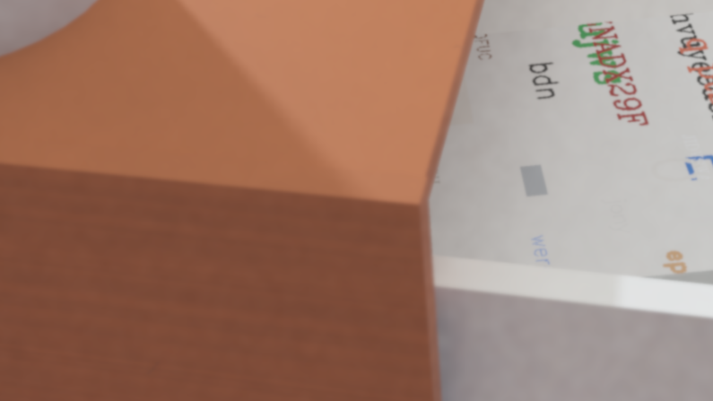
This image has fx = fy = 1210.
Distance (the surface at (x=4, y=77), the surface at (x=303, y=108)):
6.1 cm
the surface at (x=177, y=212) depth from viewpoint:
21.6 cm
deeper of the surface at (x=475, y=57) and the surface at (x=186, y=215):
The surface at (x=475, y=57)
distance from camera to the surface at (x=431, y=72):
22.7 cm
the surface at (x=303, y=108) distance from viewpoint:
22.2 cm
